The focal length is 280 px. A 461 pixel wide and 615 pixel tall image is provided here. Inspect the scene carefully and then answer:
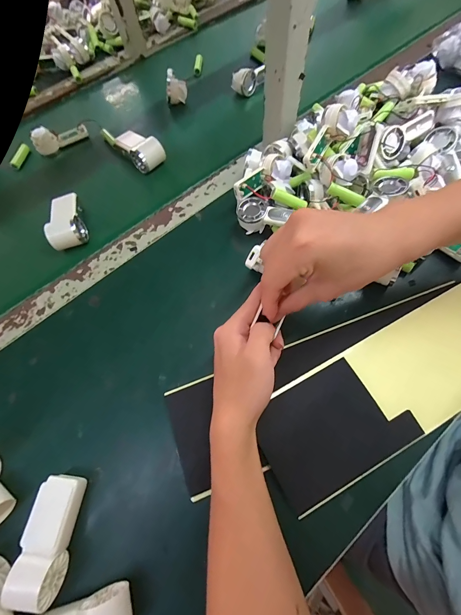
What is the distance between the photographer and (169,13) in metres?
0.642

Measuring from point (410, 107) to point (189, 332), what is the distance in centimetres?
42.8

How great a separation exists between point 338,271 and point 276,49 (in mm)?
315

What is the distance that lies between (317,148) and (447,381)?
0.313 metres

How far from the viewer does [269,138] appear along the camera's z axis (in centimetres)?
44.1

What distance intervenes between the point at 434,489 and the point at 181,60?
3.097 feet

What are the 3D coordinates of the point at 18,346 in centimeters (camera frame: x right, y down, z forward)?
(-26.4, 4.9, 34.8)

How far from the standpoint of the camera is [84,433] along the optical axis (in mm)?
302

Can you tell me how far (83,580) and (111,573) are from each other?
0.026 meters

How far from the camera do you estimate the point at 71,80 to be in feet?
1.911

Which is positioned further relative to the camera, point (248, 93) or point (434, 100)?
point (248, 93)

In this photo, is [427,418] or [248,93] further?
[248,93]

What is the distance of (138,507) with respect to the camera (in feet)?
0.902

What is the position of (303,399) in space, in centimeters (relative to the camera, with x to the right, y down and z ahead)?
(7.9, 9.9, 30.3)

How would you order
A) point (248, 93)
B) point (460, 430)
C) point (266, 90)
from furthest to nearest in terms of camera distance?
point (248, 93)
point (266, 90)
point (460, 430)

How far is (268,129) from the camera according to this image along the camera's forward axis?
430mm

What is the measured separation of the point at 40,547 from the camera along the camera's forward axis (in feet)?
0.794

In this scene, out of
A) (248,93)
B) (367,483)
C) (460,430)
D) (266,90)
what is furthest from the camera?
(248,93)

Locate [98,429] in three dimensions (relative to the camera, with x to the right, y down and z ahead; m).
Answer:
(-0.143, 0.133, 0.302)

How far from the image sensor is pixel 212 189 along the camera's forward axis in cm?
43.3

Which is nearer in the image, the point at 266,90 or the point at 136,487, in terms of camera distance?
the point at 136,487

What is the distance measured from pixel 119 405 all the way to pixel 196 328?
0.121 meters

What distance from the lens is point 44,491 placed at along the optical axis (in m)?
0.261
